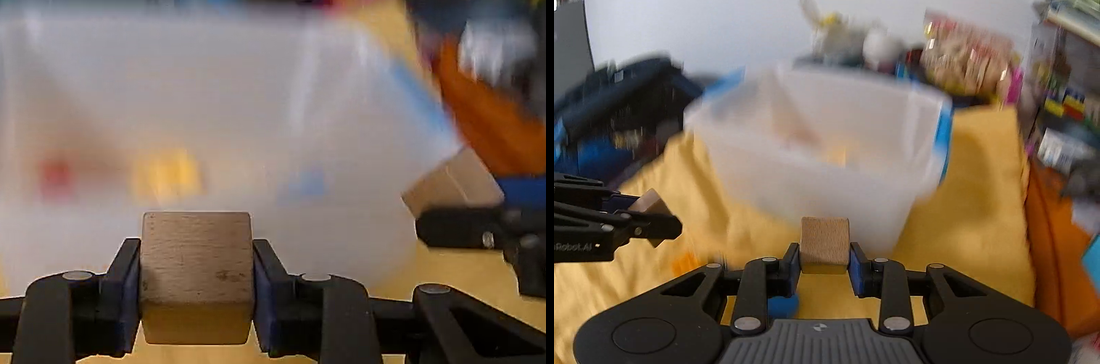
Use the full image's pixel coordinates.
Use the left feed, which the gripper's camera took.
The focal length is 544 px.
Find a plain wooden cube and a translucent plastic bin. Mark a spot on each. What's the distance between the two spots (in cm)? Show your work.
Plain wooden cube: pixel (196, 261), depth ~ 12.8 cm
Translucent plastic bin: pixel (196, 79), depth ~ 37.9 cm
Gap across the image ~ 6.7 cm
Depth gap = 37.9 - 12.8 = 25.1 cm
Total distance = sqrt(gap across the image**2 + depth gap**2) = sqrt(6.7**2 + 25.1**2) = 26.0 cm
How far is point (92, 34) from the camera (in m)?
0.344
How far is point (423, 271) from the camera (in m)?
0.373
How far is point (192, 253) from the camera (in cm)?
12.9
